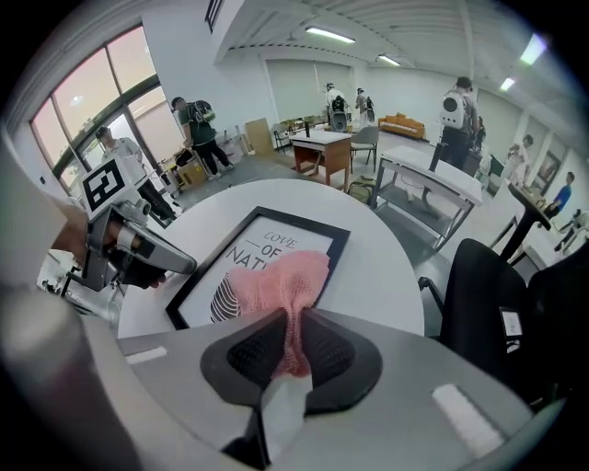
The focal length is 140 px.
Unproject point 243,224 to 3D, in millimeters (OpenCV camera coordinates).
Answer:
(-74, -24, 202)

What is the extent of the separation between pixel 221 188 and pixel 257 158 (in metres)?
1.125

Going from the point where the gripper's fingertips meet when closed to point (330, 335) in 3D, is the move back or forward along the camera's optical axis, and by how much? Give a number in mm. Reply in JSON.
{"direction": "back", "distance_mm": 36}

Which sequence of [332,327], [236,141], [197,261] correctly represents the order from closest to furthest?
[332,327]
[197,261]
[236,141]

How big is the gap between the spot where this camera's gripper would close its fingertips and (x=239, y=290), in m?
0.048

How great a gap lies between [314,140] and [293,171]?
73.5 centimetres

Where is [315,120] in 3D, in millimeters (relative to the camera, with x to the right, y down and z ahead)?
(740, -3902, 3678)

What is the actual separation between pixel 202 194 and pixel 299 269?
2613 millimetres

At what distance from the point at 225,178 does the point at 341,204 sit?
2.642 meters

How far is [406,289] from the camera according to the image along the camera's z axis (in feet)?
0.372

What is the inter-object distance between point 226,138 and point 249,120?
82.8 centimetres

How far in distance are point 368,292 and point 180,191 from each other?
353.7cm

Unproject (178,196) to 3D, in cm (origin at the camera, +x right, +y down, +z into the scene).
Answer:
(-234.4, -90.8, 230.8)

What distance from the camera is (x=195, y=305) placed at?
13.4cm

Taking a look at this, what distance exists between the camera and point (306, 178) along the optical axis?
5.716 ft

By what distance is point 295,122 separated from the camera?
3.311 metres

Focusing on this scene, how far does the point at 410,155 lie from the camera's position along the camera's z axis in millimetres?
712

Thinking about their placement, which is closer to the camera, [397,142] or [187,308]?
[187,308]

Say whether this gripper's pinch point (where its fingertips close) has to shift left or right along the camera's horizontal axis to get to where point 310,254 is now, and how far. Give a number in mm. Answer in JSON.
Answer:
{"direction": "right", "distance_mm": 24}

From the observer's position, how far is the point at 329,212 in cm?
20.3

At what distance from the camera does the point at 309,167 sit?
1973 mm

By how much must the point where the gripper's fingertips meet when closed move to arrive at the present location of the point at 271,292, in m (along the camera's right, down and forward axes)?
(-0.012, -0.008, 0.009)

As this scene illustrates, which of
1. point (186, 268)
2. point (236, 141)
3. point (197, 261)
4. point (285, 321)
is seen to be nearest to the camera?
point (285, 321)

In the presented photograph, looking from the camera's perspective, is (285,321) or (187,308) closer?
(285,321)

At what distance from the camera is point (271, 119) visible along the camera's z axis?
9.700 feet

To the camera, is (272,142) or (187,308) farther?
(272,142)

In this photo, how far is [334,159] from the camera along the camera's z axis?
131.8 cm
